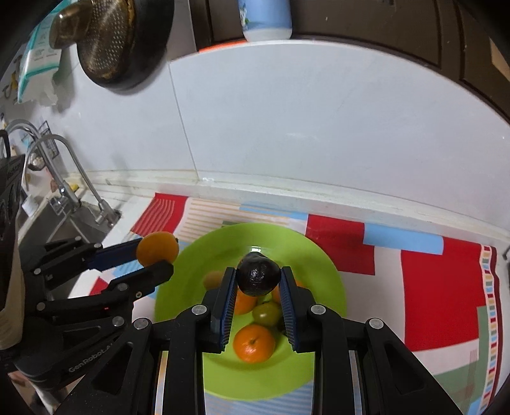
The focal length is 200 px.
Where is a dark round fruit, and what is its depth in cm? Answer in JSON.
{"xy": [257, 275], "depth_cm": 10.2}
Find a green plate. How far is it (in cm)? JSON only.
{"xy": [229, 378], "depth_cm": 14.5}
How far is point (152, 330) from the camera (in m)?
0.060
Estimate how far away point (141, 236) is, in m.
0.291
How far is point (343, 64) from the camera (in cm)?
13.8
